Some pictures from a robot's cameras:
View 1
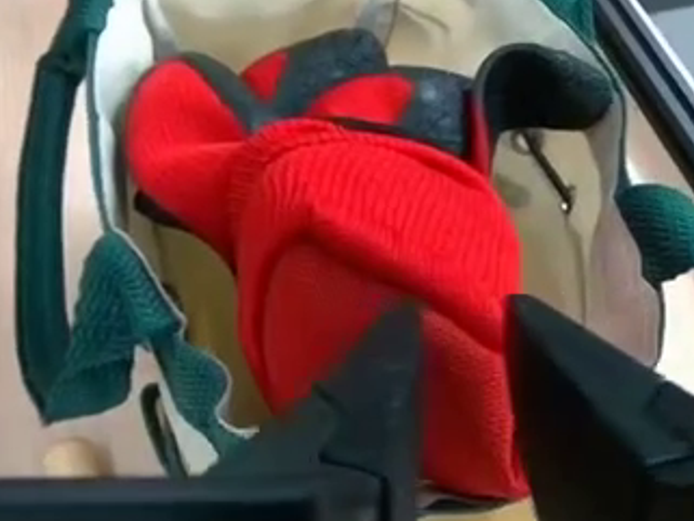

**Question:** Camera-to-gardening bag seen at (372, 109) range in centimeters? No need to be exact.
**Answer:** 16 cm

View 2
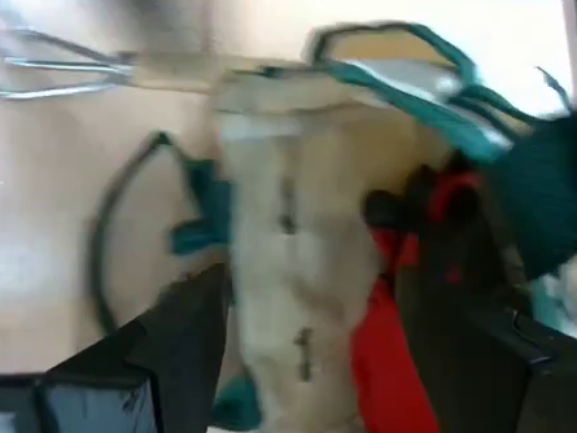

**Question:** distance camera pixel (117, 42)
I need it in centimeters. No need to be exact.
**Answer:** 21 cm

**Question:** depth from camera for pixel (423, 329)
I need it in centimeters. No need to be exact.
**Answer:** 9 cm

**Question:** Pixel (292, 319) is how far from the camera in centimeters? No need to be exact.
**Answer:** 21 cm

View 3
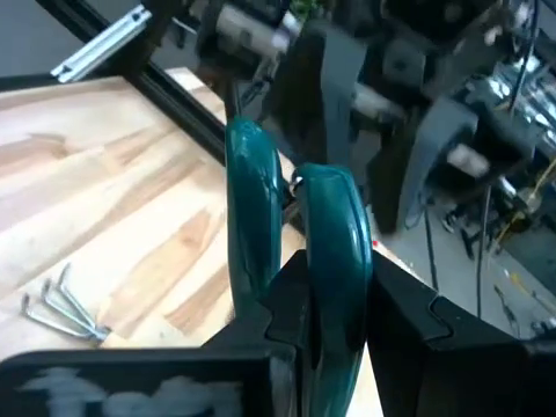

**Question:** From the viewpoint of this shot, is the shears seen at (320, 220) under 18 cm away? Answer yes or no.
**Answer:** yes

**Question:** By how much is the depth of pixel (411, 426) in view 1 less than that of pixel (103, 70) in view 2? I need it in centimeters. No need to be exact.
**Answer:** 13 cm

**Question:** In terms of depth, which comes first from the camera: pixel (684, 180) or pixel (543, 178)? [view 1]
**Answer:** pixel (543, 178)

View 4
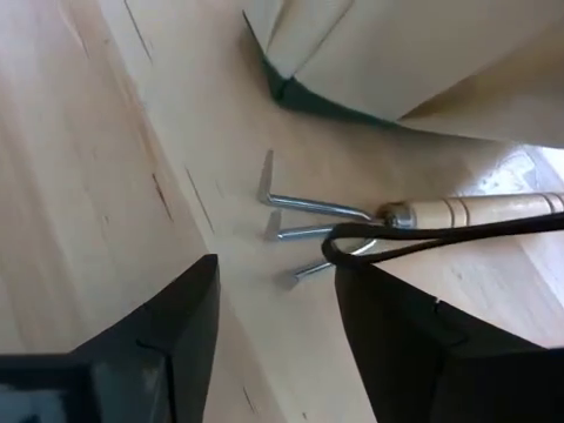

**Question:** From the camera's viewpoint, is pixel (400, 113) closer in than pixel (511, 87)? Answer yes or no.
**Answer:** no

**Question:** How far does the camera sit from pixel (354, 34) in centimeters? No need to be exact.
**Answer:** 13 cm

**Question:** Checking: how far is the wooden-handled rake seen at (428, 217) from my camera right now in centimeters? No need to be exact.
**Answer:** 15 cm

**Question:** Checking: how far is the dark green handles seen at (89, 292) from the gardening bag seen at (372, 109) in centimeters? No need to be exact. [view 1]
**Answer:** 7 cm

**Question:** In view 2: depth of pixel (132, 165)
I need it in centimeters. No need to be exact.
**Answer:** 20 cm

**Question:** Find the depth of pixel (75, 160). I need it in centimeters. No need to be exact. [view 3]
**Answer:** 42 cm

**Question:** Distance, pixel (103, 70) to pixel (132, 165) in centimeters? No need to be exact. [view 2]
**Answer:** 5 cm

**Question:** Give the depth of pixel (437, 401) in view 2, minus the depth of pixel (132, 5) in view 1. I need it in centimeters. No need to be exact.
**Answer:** -10 cm

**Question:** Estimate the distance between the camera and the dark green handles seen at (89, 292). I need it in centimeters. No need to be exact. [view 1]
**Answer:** 14 cm

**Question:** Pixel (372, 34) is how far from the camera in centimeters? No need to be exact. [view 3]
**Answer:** 19 cm

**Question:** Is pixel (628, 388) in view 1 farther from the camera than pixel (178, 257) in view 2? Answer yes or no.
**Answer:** no

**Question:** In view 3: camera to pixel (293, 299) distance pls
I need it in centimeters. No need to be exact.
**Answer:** 7 cm

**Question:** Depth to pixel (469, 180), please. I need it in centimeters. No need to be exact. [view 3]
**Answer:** 23 cm

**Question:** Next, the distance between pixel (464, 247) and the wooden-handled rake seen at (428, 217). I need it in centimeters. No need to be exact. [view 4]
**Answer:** 3 cm

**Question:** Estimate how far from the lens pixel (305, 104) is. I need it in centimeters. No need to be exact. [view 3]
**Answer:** 18 cm

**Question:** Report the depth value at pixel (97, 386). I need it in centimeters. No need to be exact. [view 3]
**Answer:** 4 cm

